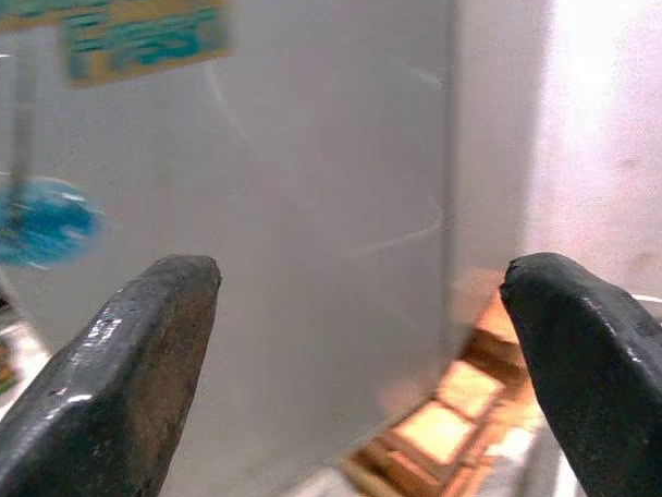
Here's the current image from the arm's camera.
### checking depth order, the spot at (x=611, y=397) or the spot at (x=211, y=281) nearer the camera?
the spot at (x=611, y=397)

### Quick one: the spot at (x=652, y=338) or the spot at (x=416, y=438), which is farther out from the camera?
the spot at (x=416, y=438)

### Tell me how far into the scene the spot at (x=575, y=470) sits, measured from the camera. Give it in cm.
approximately 7.7 cm

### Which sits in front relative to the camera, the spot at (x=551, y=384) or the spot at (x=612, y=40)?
the spot at (x=551, y=384)

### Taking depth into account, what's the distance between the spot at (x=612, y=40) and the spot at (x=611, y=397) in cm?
approximately 80.7 cm

